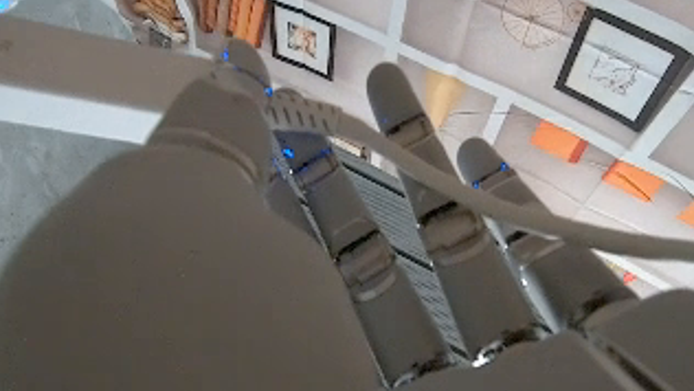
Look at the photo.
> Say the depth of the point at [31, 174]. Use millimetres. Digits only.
1015
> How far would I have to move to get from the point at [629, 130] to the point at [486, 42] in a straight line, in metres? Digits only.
0.185
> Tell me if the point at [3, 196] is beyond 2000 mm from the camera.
nope
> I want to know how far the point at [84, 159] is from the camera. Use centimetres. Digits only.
113.4
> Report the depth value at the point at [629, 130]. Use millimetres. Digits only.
549
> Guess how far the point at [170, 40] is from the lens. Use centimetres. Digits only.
91.6
